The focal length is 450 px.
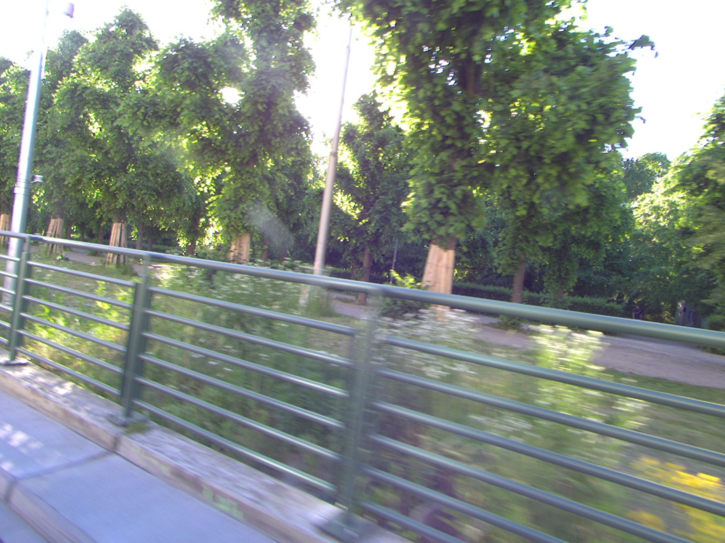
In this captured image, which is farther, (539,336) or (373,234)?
(373,234)

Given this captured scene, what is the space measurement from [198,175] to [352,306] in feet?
25.4

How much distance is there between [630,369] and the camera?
1030 centimetres

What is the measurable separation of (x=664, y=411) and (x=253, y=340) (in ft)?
17.8

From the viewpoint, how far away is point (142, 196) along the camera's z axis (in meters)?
16.4

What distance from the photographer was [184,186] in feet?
56.8

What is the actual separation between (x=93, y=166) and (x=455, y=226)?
13517mm

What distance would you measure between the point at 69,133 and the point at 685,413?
789 inches

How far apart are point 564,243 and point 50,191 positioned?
24081 millimetres

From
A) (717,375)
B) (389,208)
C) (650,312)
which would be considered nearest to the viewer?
(717,375)

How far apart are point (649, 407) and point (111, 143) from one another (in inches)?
672

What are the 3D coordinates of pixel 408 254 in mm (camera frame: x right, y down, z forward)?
(3596, -1287, 35343)

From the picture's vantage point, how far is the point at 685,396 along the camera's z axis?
7.17 meters

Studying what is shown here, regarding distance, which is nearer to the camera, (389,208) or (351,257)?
(389,208)

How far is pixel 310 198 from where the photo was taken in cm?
1920

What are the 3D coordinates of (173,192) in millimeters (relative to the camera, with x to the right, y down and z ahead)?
(-7448, -2981, 17903)

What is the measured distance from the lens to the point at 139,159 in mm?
17164

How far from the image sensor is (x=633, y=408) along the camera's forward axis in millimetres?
5730

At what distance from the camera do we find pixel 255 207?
45.3ft

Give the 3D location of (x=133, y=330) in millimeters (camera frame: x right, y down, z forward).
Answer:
(-3210, 793, 6322)

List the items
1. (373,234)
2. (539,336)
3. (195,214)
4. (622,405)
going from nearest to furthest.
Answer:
1. (622,405)
2. (539,336)
3. (373,234)
4. (195,214)

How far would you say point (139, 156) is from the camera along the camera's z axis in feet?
56.4

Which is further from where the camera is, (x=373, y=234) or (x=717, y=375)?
(x=373, y=234)
